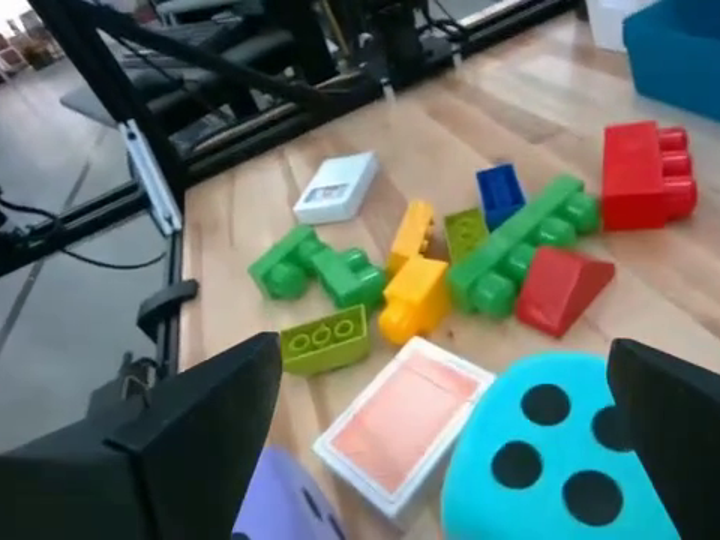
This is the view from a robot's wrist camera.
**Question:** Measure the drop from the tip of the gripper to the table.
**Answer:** 15.7cm.

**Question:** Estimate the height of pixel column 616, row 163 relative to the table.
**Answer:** 3.3cm.

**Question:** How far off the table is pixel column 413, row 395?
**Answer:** 1.9cm.

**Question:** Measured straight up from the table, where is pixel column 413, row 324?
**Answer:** 1.9cm.

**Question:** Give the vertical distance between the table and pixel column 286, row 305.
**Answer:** 0.0cm.

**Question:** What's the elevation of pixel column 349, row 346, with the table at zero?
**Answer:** 1.7cm.

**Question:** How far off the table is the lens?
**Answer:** 24.2cm.

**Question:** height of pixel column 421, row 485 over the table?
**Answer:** 1.6cm.

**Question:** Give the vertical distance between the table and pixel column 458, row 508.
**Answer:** 7.5cm.

